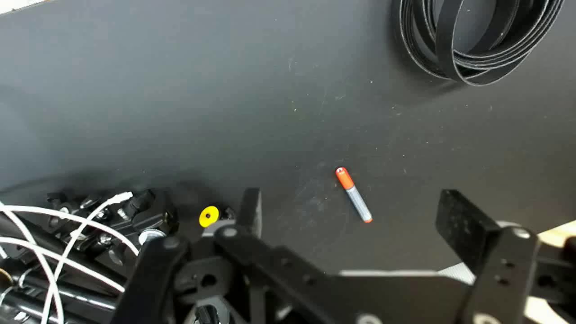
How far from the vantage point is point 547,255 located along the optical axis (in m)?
0.11

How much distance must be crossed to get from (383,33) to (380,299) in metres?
0.45

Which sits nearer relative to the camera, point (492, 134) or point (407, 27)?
point (407, 27)

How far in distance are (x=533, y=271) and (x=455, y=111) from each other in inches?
20.38

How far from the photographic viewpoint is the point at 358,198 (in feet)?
1.88

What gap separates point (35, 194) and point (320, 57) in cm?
43.9

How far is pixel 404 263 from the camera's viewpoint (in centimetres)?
70.9

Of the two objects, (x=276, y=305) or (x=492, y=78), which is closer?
(x=276, y=305)

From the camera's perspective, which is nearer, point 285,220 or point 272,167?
point 272,167

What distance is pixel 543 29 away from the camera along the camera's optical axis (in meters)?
0.43

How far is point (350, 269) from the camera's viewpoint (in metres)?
0.68

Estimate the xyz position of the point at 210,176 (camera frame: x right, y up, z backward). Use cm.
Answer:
(-12.1, -2.0, -50.7)

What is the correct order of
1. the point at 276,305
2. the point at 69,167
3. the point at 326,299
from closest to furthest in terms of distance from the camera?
1. the point at 326,299
2. the point at 276,305
3. the point at 69,167

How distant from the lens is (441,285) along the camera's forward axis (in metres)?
0.09

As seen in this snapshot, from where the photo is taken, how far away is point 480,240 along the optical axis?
0.416 ft

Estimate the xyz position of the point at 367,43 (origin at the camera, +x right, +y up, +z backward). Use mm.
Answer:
(109, 168, -462)

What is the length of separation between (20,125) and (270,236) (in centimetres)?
39.3

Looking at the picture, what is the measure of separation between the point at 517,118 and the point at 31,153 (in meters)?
0.76

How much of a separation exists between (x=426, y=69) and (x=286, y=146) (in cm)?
22.6

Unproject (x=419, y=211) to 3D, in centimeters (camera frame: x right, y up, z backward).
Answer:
(25.3, -9.3, -64.3)

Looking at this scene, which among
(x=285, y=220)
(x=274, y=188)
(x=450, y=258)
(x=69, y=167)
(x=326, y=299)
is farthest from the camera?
(x=450, y=258)

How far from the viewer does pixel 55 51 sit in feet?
1.26

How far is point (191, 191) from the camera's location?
1.676ft
